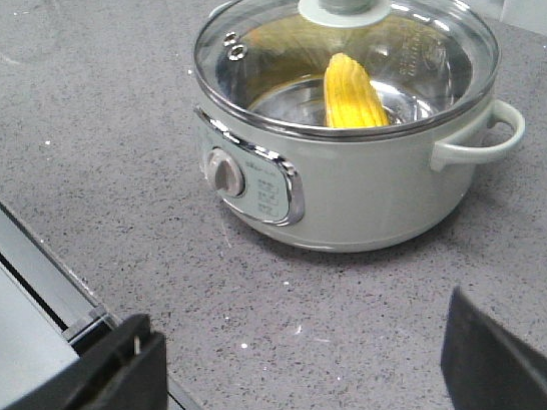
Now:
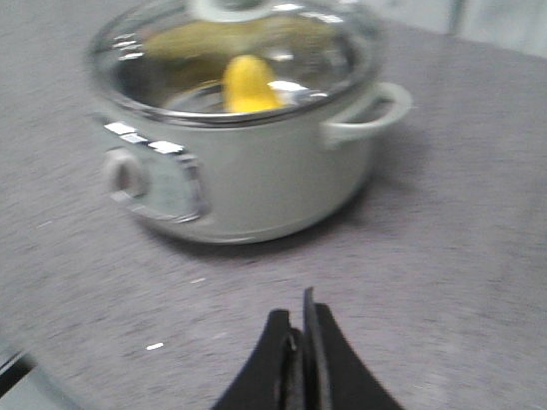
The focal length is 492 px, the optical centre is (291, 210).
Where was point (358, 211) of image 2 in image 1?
[451, 228]
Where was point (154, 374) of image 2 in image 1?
[241, 374]
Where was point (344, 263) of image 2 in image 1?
[434, 283]
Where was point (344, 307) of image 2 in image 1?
[434, 334]
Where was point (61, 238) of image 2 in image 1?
[156, 223]
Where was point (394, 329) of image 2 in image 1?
hidden
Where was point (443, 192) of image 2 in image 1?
[545, 218]
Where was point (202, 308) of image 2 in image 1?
[289, 312]
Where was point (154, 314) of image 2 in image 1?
[242, 312]
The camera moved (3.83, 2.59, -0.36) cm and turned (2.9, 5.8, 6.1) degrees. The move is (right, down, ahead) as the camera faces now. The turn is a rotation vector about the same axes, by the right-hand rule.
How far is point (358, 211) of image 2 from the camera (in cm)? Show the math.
In image 1: (451, 228)
Lens distortion: small
Corrected for the turn = (451, 228) rotated by (-2.9, -5.8, -6.1) degrees = (400, 238)
Parallax in x = 400 - 358 = 42 px
Pixels from centre = 400 - 291 = 109 px
Depth = (focal length × move right - pixels from centre × move ahead) / parallax = (492 × 3.83 - 109 × (-0.36)) / 42 = (1884.36 - (-39.24)) / 42 = 1923.6 / 42 = 45.8 cm
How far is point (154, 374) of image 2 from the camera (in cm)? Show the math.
In image 1: (241, 374)
Lens distortion: small
Corrected for the turn = (241, 374) rotated by (-2.9, -5.8, -6.1) degrees = (208, 412)
Parallax in x = 208 - 154 = 54 px
Pixels from centre = 208 - 291 = -83 px
Depth = (focal length × move right - pixels from centre × move ahead) / parallax = (492 × 3.83 - (-83) × (-0.36)) / 54 = (1884.36 - 29.88) / 54 = 1854.48 / 54 = 34.3 cm
